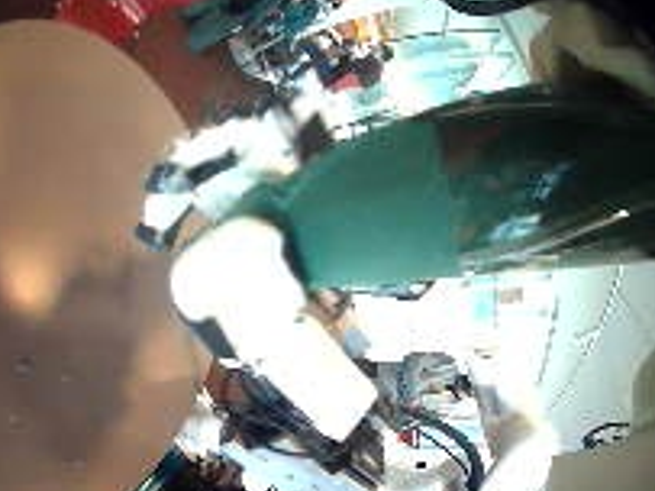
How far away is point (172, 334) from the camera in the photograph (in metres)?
0.369

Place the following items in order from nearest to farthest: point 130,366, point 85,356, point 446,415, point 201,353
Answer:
point 85,356 < point 130,366 < point 201,353 < point 446,415

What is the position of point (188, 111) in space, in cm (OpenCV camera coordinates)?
(-95.5, -101.9, 149.8)

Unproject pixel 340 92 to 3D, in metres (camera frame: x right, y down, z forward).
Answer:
(0.172, -1.701, 2.502)

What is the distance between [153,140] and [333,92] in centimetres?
256.6

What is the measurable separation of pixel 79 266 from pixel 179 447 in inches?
16.85

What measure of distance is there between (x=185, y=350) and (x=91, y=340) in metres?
0.183

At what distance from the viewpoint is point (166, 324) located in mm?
363

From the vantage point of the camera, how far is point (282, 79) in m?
2.533

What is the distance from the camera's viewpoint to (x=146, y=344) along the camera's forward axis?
0.316m

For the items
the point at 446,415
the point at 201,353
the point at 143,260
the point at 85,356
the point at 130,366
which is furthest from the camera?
the point at 446,415

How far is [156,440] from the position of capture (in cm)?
25.8

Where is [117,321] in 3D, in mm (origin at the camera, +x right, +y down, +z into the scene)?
(-328, 105, 280)

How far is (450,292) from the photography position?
95.6 centimetres

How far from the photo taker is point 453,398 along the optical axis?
1.164 meters

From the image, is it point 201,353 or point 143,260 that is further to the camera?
point 201,353

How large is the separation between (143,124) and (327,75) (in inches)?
101.17

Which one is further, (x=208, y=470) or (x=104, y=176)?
(x=208, y=470)

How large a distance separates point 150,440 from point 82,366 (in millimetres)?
175

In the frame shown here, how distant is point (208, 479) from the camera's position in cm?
36.5

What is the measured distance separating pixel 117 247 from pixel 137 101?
12.71 inches

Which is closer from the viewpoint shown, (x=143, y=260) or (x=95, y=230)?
(x=95, y=230)

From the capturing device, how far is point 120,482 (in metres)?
0.164
